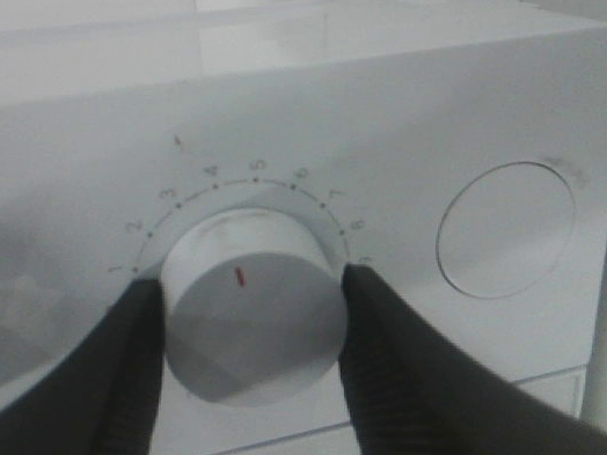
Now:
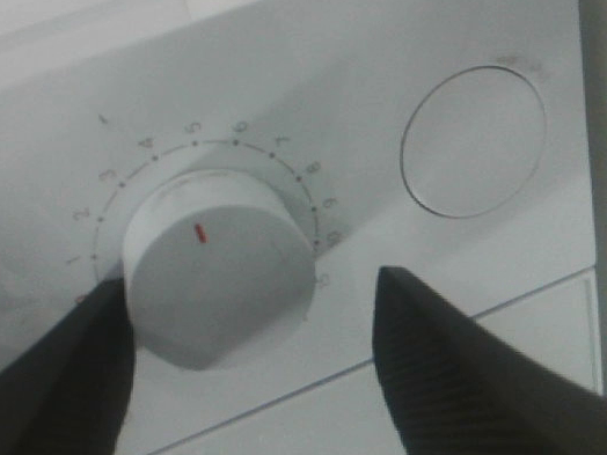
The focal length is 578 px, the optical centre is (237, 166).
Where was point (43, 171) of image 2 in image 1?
[108, 179]
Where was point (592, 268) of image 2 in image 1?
[584, 366]
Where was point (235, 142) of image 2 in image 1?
[292, 187]
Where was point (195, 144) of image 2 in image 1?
[255, 180]
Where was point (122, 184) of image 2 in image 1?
[179, 205]
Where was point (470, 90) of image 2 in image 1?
[514, 182]
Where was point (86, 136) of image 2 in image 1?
[157, 153]
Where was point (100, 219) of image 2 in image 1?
[149, 234]
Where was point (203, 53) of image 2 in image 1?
[283, 99]
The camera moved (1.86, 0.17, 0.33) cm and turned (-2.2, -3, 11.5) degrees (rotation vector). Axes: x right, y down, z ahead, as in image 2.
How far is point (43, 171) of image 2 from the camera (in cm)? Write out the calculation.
Same point in image 1: (108, 179)
Lens distortion: small
Corrected for the turn = (108, 179) rotated by (2.2, 3, -11.5) degrees = (142, 179)
Shift in x = 142 - 43 = 99 px
Pixels from centre = 142 - 237 = -95 px
Depth = (focal length * move right - pixels from centre * move ahead) / shift = (578 * 1.86 - (-95) * 0.33) / 99 = (1075.08 - (-31.35)) / 99 = 1106.43 / 99 = 11.2 cm
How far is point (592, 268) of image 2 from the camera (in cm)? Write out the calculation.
Same point in image 1: (584, 366)
Lens distortion: small
Corrected for the turn = (584, 366) rotated by (2.2, 3, -11.5) degrees = (655, 271)
Shift in x = 655 - 592 = 63 px
Pixels from centre = 655 - 237 = 418 px
Depth = (focal length * move right - pixels from centre * move ahead) / shift = (578 * 1.86 - 418 * 0.33) / 63 = (1075.08 - 137.94) / 63 = 937.14 / 63 = 14.9 cm
